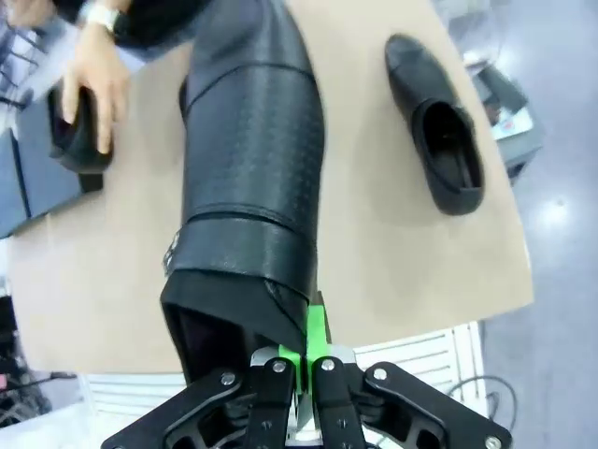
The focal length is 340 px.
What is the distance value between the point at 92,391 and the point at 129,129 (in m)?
0.752

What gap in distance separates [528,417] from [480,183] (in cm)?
137.5

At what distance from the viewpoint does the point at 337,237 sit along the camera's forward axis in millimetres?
469

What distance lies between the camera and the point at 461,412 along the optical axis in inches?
3.07

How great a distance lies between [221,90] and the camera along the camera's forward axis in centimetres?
14.1

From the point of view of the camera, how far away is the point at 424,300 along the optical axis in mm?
432

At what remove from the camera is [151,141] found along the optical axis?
57.4cm

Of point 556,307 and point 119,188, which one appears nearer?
point 119,188

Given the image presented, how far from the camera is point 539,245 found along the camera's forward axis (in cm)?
111.4

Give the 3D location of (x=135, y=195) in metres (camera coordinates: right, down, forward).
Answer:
(-0.302, -0.069, 0.580)

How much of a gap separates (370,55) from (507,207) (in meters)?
0.298

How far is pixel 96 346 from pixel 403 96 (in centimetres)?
73.0

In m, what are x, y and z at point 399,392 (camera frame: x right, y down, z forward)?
(0.030, 0.047, 0.090)

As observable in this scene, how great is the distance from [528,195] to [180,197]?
4.157 ft

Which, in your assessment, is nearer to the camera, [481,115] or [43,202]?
[481,115]

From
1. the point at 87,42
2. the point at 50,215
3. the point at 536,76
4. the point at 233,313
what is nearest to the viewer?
the point at 233,313

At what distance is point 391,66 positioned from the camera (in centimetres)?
41.8

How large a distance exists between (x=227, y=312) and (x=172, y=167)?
0.504m

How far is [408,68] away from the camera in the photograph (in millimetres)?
399

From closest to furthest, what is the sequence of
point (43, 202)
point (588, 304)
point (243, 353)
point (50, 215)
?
point (243, 353) < point (43, 202) < point (50, 215) < point (588, 304)

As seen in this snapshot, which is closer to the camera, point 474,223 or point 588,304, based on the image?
point 474,223

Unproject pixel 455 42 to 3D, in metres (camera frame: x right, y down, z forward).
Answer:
(0.709, -0.860, 1.252)

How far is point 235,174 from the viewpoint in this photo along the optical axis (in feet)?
0.424
